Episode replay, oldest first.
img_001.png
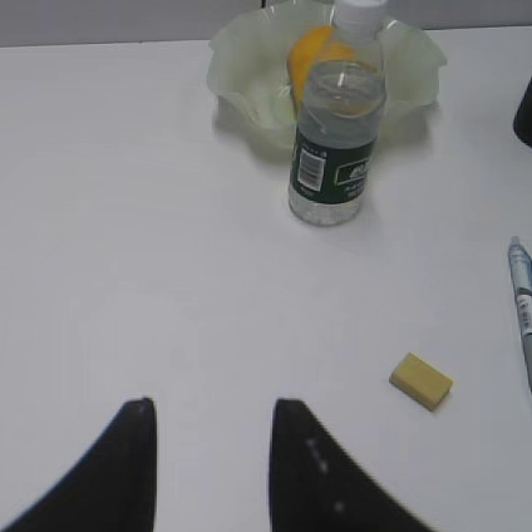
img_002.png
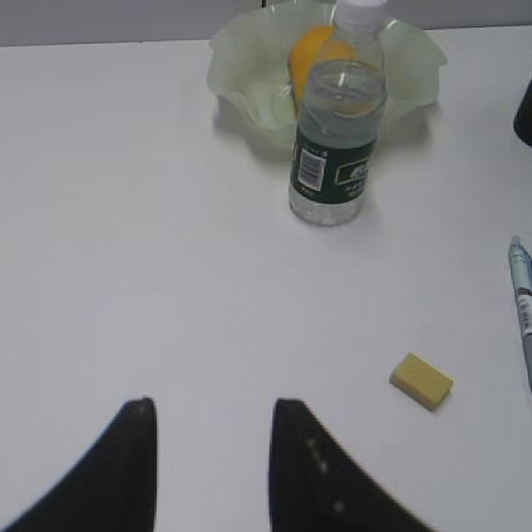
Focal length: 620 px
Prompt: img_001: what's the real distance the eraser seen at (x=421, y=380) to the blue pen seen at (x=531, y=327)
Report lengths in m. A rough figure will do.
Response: 0.09 meters.

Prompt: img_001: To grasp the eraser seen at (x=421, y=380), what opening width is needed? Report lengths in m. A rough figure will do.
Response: 0.02 meters.

